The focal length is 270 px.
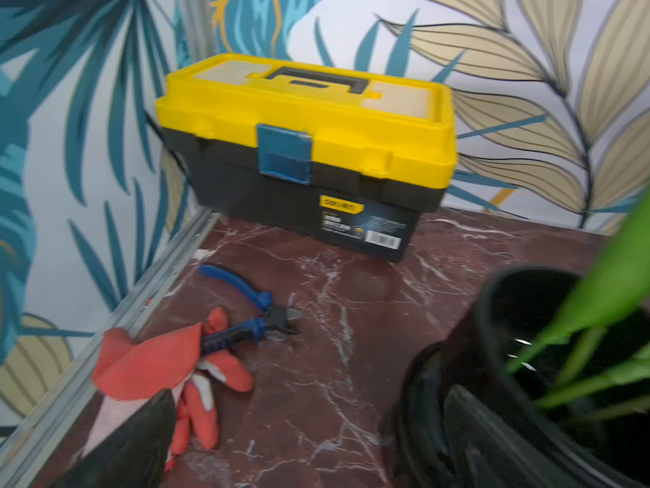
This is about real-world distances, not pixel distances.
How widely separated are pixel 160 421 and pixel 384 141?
0.887 feet

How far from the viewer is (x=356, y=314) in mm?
330

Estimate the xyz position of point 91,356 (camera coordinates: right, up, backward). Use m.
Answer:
(-0.276, -0.124, -0.307)

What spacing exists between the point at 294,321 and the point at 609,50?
1.646ft

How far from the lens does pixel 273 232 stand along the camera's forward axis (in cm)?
41.2

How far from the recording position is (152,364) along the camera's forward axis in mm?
241

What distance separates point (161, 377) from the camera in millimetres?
237

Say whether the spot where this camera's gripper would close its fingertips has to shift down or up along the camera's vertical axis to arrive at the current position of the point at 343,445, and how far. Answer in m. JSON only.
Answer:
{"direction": "down", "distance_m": 0.114}

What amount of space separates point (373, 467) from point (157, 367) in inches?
8.09

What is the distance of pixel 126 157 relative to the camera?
33.2 centimetres

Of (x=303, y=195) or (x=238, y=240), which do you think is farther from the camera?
(x=238, y=240)

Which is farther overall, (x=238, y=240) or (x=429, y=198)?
(x=238, y=240)

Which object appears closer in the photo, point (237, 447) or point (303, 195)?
point (237, 447)

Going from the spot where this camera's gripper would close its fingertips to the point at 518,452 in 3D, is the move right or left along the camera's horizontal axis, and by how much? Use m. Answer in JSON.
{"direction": "right", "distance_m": 0.051}

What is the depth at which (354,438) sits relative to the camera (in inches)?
9.62

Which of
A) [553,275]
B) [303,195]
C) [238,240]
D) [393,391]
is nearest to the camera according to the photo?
[553,275]

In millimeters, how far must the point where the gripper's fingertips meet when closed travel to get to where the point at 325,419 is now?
186

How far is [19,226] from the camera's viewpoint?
0.232 metres

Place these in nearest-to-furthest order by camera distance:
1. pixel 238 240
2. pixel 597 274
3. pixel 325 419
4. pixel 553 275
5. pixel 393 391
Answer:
pixel 597 274
pixel 553 275
pixel 325 419
pixel 393 391
pixel 238 240

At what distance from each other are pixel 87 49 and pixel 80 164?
0.108 meters

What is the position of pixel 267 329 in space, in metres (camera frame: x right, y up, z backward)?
(-0.063, -0.086, -0.292)

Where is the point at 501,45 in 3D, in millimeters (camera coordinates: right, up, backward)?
(232, 246, -374)

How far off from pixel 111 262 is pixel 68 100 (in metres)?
0.178

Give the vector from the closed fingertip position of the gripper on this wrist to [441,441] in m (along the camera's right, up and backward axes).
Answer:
(0.072, -0.056, -0.066)

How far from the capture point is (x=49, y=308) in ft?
0.886

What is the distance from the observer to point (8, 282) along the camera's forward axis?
0.231 m

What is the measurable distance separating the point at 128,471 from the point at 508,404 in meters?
0.123
